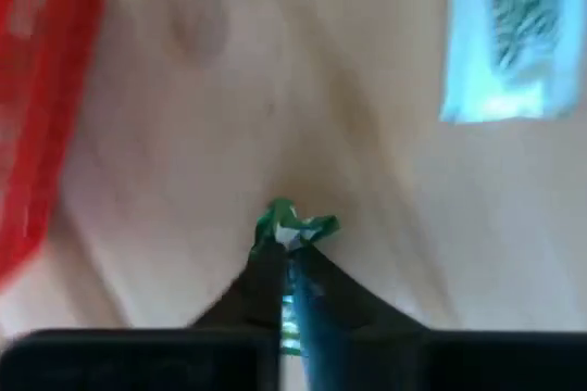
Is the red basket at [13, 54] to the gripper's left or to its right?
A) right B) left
B) left
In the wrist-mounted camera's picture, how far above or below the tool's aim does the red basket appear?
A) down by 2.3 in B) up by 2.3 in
B) up by 2.3 in
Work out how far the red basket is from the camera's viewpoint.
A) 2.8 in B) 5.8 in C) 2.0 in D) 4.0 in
A) 2.8 in
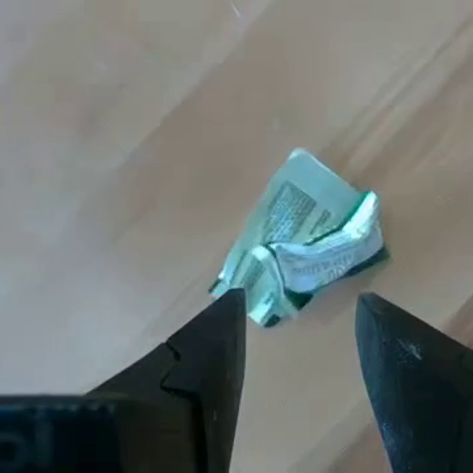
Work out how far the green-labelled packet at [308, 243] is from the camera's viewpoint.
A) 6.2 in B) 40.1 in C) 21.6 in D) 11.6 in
A) 6.2 in
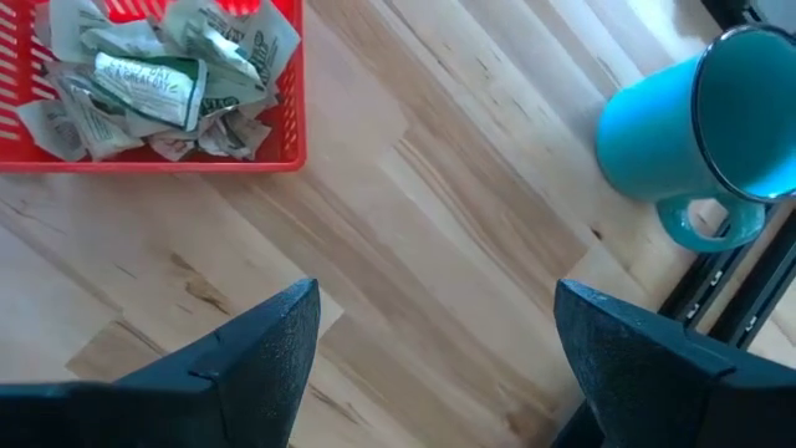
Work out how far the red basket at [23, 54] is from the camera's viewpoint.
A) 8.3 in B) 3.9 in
A) 8.3 in
